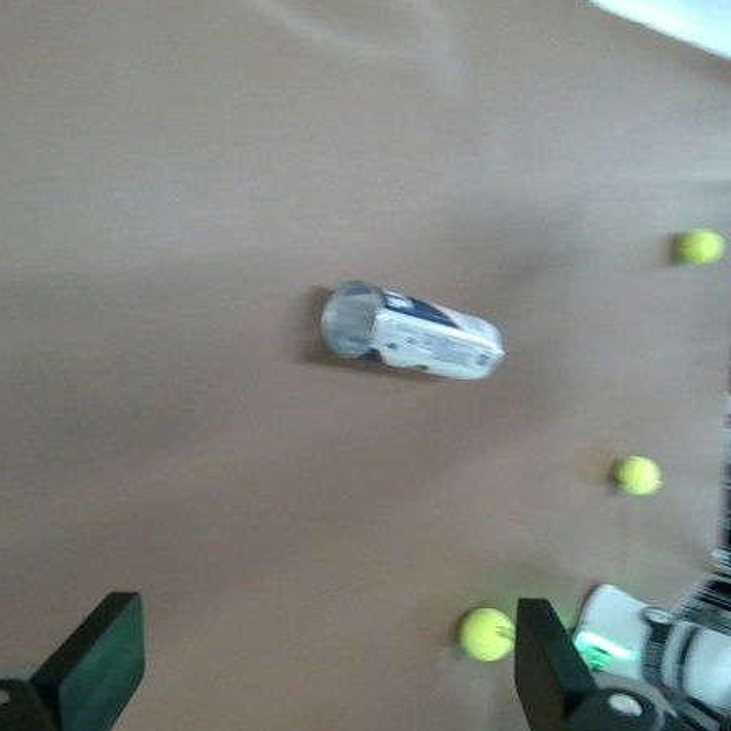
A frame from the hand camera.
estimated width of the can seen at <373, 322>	7.2 cm
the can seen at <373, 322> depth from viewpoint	62.4 cm
